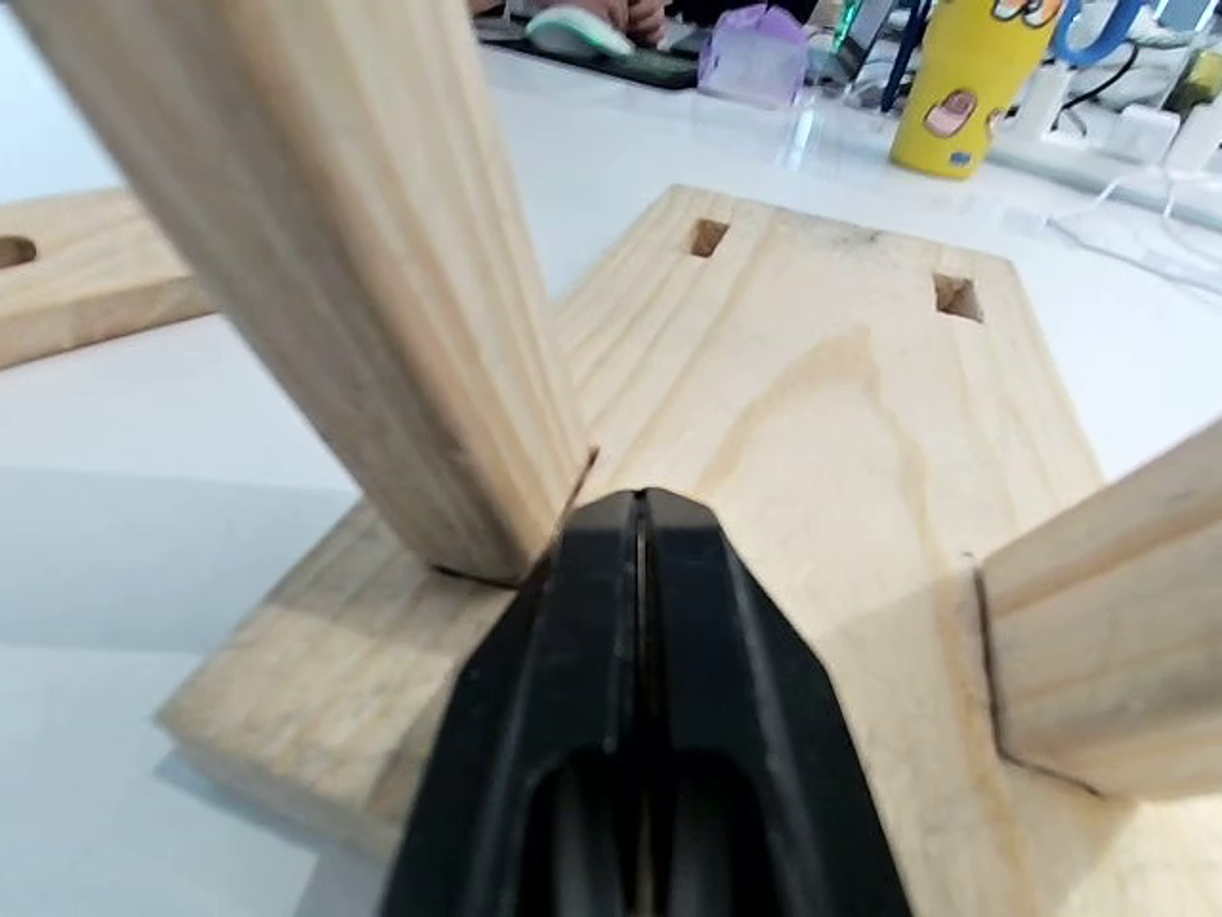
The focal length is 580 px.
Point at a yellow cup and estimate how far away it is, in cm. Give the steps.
Location: (986, 46)
Opposite edges: (923, 63), (1015, 93)
Size in the image = √((1015 − 923)² + (93 − 63)²) = 97 px
Physical size ≈ 6.7 cm
Distance from the camera = focal length × physical size / size in the image = 580 × 6.7 / 97 = 40.1 cm
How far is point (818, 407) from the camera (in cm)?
13.3
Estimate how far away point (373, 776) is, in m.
0.072
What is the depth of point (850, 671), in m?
0.090
